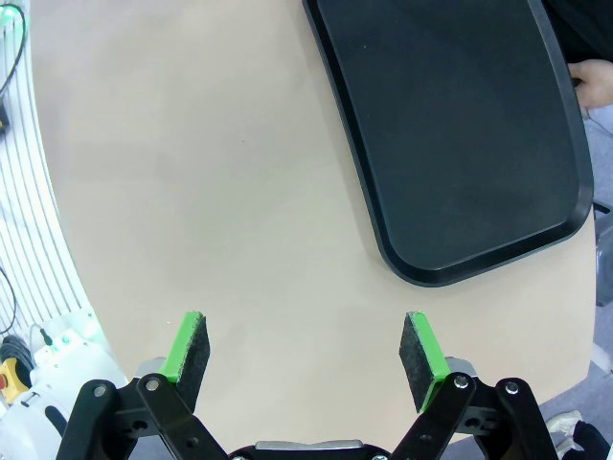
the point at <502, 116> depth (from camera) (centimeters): 29.5
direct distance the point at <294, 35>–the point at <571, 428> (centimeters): 224.1
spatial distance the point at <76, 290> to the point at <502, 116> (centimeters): 65.7
